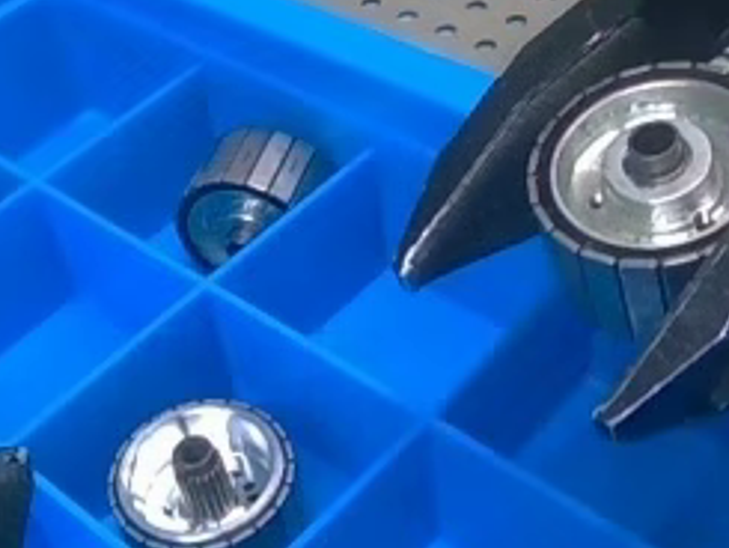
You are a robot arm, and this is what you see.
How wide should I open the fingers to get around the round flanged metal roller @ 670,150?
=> 3.6 cm
